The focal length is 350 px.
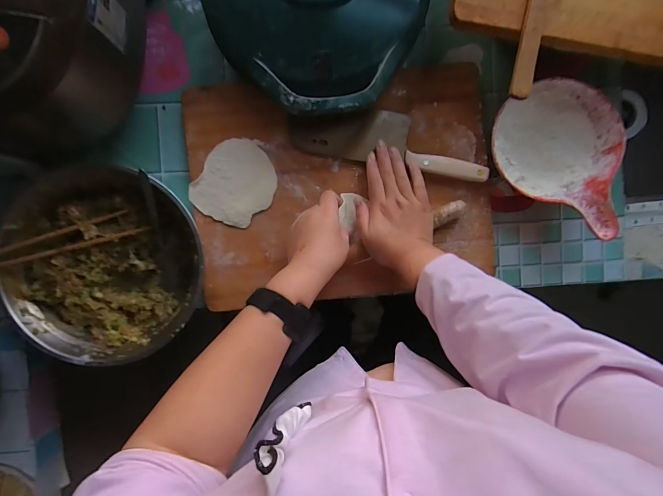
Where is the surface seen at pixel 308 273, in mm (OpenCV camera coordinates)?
(-25, 28, 383)

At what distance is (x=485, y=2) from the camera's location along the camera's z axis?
408mm

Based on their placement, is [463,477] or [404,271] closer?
[463,477]

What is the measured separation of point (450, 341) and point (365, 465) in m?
0.23

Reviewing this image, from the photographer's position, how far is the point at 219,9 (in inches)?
17.13

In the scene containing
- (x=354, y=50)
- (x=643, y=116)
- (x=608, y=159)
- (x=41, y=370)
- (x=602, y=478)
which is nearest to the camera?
(x=602, y=478)

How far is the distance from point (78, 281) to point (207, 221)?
7.22 inches

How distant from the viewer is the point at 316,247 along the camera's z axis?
40.7 centimetres

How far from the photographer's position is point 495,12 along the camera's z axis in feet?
1.35

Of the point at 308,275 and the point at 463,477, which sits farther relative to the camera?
the point at 308,275

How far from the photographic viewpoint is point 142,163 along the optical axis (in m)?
0.52

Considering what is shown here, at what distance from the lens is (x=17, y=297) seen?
452 millimetres

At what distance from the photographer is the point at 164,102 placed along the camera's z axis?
519mm

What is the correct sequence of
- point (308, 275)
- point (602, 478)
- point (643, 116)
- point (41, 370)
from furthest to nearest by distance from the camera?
point (643, 116) → point (41, 370) → point (308, 275) → point (602, 478)

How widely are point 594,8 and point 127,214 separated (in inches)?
25.03

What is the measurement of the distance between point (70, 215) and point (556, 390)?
56.9 cm

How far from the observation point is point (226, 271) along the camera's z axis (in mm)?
515

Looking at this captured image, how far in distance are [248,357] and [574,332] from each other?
0.29 m

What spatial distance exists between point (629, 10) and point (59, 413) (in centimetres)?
99.6

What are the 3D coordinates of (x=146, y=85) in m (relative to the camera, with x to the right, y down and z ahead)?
(-0.267, -0.236, 0.509)

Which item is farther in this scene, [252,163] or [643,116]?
[643,116]

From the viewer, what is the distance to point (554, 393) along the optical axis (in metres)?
0.28

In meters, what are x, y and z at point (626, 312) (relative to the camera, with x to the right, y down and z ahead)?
(1.212, 0.264, 1.447)
